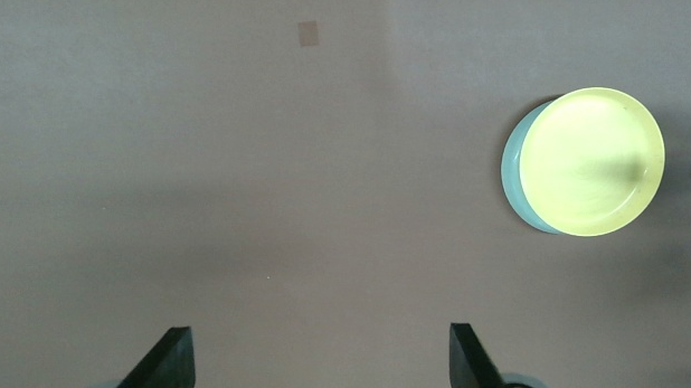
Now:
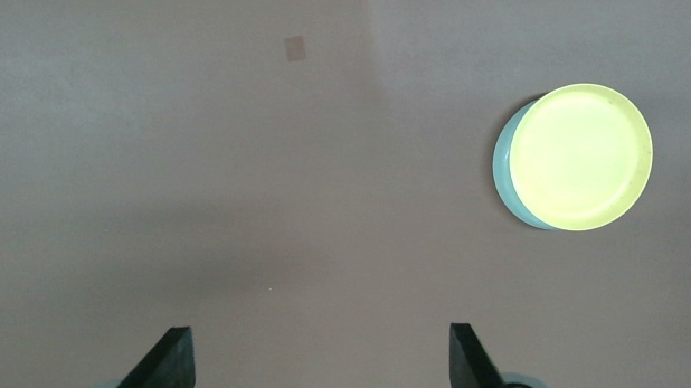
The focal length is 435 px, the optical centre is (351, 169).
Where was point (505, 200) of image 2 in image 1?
[512, 202]
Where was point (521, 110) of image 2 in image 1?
[534, 110]
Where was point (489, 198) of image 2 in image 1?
[495, 198]
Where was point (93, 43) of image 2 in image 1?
[100, 15]
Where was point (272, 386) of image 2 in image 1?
[264, 375]
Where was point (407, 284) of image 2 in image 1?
[407, 280]
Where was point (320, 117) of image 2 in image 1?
[329, 106]
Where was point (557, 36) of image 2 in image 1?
[575, 37]
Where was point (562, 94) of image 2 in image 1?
[577, 97]
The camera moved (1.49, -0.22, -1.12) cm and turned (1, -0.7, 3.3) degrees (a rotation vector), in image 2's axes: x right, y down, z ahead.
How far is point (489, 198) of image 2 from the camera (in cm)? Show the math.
Same point in image 1: (495, 198)
Lens distortion: small
With the camera's turn undone = (495, 198) rotated by (-1, 0.7, -3.3) degrees = (503, 197)
Disparity in x = 503 - 489 = 14 px
Pixels from centre = 503 - 351 = 152 px
Depth = (focal length × move right - pixels from centre × move ahead) / disparity = (435 × 1.49 - 152 × (-1.12)) / 14 = (648.15 - (-170.24)) / 14 = 818.39 / 14 = 58.5 cm
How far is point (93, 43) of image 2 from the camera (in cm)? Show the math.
Same point in image 1: (100, 15)
Lens distortion: small
With the camera's turn undone = (100, 15) rotated by (-1, 0.7, -3.3) degrees = (100, 39)
Disparity in x = 100 - 93 = 7 px, too small to triangulate
Depth by eye ≈ 54.0 cm
